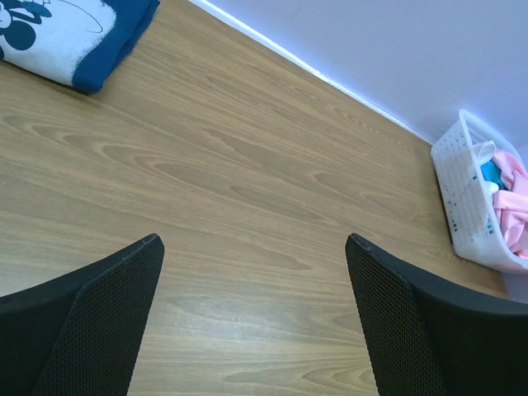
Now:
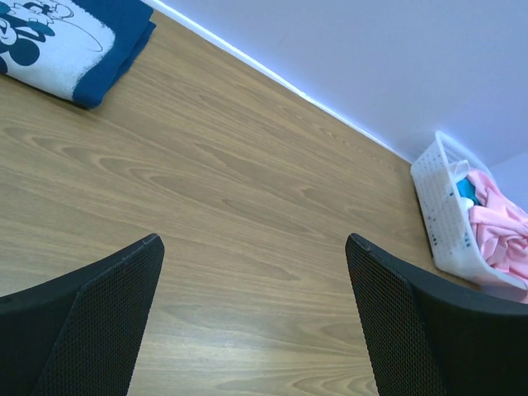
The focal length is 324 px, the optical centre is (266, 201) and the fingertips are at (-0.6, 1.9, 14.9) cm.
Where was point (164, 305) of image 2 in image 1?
[170, 297]
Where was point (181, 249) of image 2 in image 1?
[187, 239]
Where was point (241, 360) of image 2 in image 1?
[249, 351]
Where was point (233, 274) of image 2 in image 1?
[241, 264]
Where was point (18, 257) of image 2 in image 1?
[21, 250]
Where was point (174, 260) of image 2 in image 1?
[180, 250]
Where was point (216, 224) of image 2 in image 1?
[224, 213]
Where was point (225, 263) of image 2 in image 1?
[233, 253]
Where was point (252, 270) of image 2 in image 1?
[262, 259]
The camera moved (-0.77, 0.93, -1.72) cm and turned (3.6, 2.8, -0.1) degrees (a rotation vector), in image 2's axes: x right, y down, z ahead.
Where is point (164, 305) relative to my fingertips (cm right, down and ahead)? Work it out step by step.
Match in image 1: (170, 297)
Lens distortion: small
Without the rotation = (170, 297) rotated by (-3.6, -2.8, 0.1) degrees = (150, 321)
Parallax in y = 321 − 305 = 16 px
Pixels from centre = 321 − 201 = 120 px
Depth = (focal length × move down − pixels from centre × move ahead) / parallax = (324 × 0.93 − 120 × (-1.72)) / 16 = (301.32 − (-206.4)) / 16 = 507.72 / 16 = 31.7 cm
Right of the camera = (x − centre x) × depth / focal length = (164 − 266) × 31.7 / 324 = -10.0 cm
Down from the camera = (y − centre y) × depth / focal length = (305 − 201) × 31.7 / 324 = 10.2 cm
From the fingertips = (right, down, depth) − fingertips = (-10.0, 10.2, 31.7) − (-0.6, 1.9, 14.9) = (-9.4, 8.3, 16.8) cm
If I closed now, would that point be between the fingertips? no
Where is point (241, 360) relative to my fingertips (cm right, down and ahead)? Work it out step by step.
Match in image 1: (249, 351)
Lens distortion: small
Without the rotation = (249, 351) rotated by (-3.6, -2.8, 0.1) degrees = (232, 377)
Parallax in y = 377 − 360 = 17 px
Pixels from centre = 377 − 201 = 176 px
Depth = (focal length × move down − pixels from centre × move ahead) / parallax = (324 × 0.93 − 176 × (-1.72)) / 17 = (301.32 − (-302.72)) / 17 = 604.04 / 17 = 35.5 cm
Right of the camera = (x − centre x) × depth / focal length = (241 − 266) × 35.5 / 324 = -2.7 cm
Down from the camera = (y − centre y) × depth / focal length = (360 − 201) × 35.5 / 324 = 17.4 cm
From the fingertips = (right, down, depth) − fingertips = (-2.7, 17.4, 35.5) − (-0.6, 1.9, 14.9) = (-2.1, 15.5, 20.6) cm
If I closed now, would that point be between the fingertips? no
